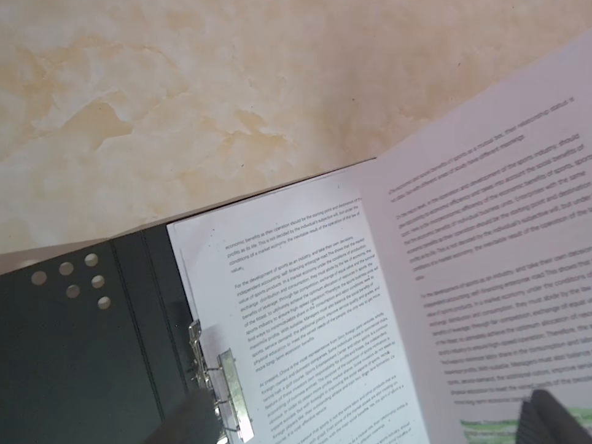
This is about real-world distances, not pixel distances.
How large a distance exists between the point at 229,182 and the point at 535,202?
24.0 cm

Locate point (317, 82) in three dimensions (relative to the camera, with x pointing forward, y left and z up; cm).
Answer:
(39.6, -2.2, 12.8)

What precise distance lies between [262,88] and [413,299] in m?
0.215

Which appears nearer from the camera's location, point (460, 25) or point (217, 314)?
point (217, 314)

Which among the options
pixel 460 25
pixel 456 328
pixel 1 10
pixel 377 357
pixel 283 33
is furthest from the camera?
pixel 460 25

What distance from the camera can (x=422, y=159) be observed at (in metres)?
0.271

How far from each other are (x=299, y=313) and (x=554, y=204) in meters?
0.243

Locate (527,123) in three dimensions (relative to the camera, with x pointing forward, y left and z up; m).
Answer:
(0.219, -0.136, 0.054)

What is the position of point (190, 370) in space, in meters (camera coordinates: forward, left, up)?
(0.353, 0.077, -0.106)

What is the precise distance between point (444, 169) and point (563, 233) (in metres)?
0.080

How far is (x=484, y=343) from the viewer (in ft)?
0.823

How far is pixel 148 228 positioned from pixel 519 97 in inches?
10.78

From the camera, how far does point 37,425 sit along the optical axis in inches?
12.05

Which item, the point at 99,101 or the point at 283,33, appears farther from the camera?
the point at 283,33

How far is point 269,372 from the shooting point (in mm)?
381

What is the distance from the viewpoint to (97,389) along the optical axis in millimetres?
325

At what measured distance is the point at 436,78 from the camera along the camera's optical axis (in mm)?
468

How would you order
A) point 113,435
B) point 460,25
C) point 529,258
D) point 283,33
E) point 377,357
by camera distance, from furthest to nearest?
point 460,25
point 377,357
point 283,33
point 113,435
point 529,258

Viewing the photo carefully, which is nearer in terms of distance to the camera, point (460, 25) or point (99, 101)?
point (99, 101)

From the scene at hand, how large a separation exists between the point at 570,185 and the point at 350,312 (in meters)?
0.253

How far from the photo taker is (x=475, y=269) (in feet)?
0.819

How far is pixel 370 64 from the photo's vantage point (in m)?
0.423

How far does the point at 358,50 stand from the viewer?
41.6 cm
